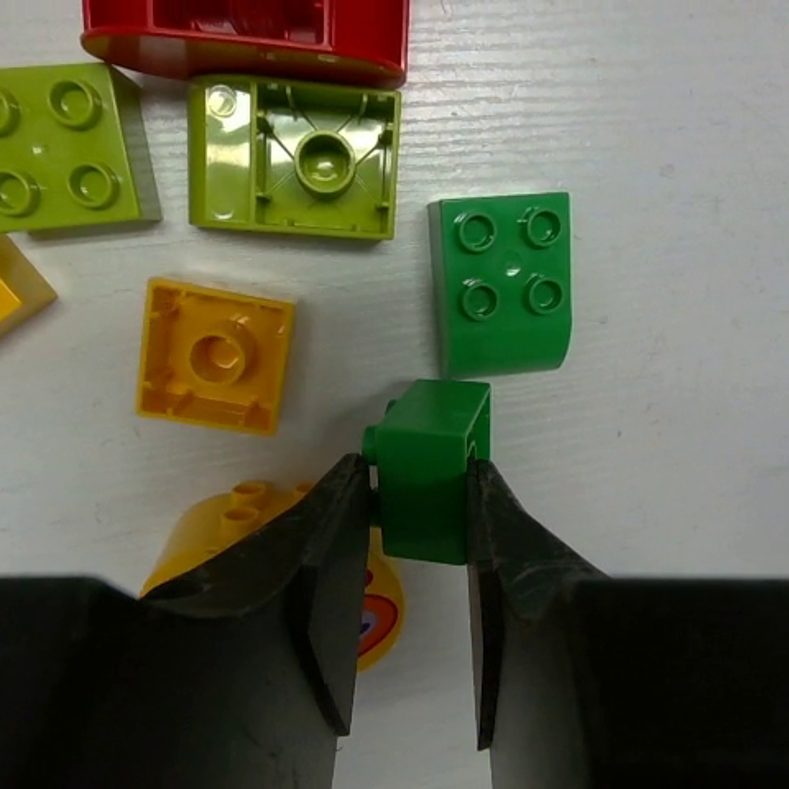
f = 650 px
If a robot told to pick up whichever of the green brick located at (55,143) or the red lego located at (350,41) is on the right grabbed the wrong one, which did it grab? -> the green brick
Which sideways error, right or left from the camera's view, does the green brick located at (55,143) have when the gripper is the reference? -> left
